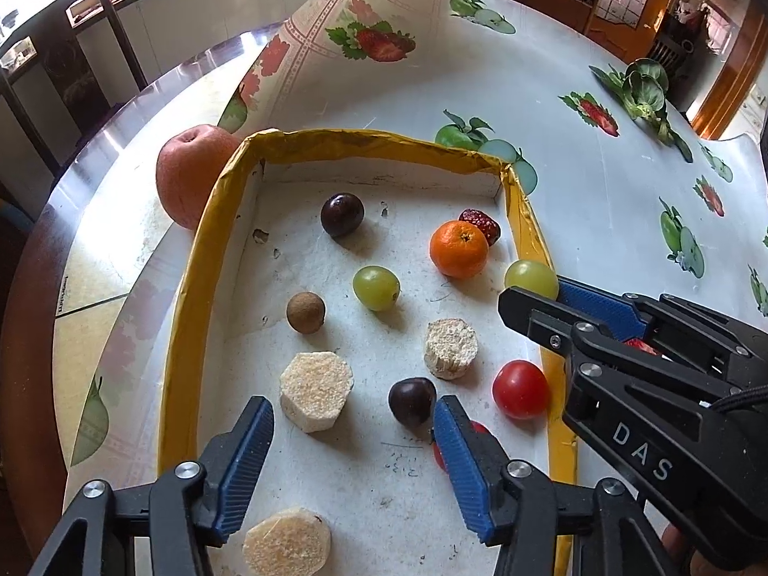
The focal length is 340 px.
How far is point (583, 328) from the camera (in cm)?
9.5
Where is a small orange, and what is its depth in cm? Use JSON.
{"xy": [457, 250], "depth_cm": 18.6}
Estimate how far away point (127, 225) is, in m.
0.269
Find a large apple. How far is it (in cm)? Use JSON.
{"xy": [190, 165], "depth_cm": 18.0}
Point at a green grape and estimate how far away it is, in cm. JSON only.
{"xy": [377, 287], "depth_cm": 18.3}
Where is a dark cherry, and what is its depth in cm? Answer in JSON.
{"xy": [343, 210], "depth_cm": 19.9}
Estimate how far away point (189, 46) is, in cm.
78.8
